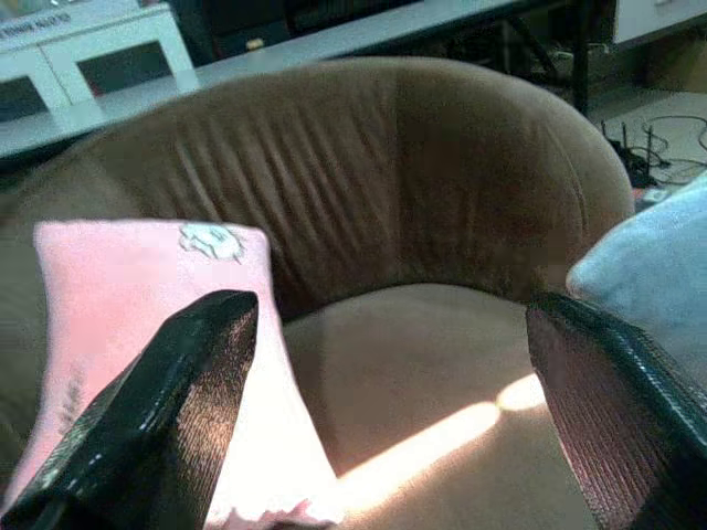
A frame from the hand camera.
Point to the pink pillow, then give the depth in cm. x=133, y=331, 42.9 centimeters
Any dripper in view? No.
